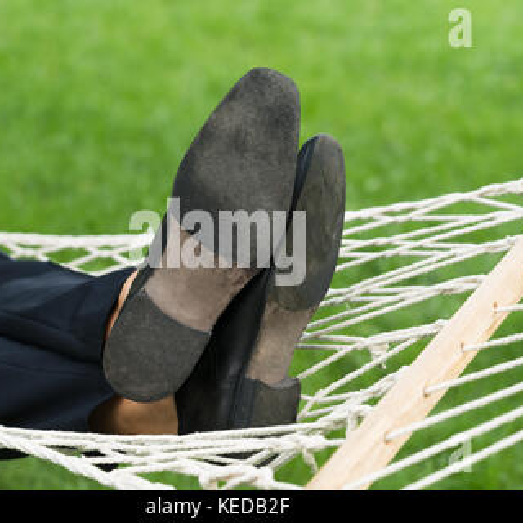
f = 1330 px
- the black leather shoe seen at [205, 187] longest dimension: 282 mm
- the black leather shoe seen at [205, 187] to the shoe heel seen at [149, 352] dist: 138 mm
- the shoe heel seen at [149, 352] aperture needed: 71 mm
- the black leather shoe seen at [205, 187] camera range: 1055 mm
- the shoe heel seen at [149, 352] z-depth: 1047 mm
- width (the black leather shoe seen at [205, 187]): 87 mm
